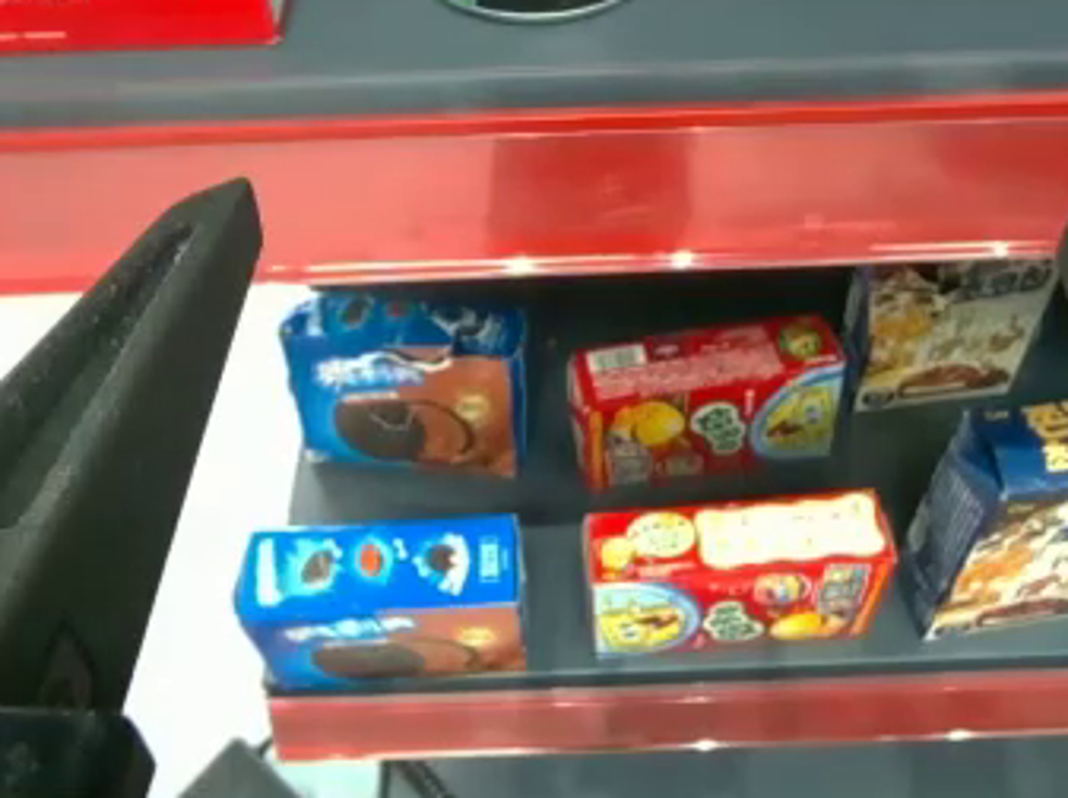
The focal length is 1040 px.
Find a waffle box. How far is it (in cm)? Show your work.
Position in the image: (727, 574)
Edge pixels: (592, 586), (895, 560)
Apparent span = √((895 − 592)² + (586 − 560)²) = 304 px
True span ≈ 14.2 cm
Distance from the camera = focal length × true span ÷ apparent span = 1040 × 14.2 ÷ 304 = 48.6 cm
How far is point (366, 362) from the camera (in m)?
0.559
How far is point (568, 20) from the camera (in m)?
0.244
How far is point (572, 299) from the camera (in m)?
0.625
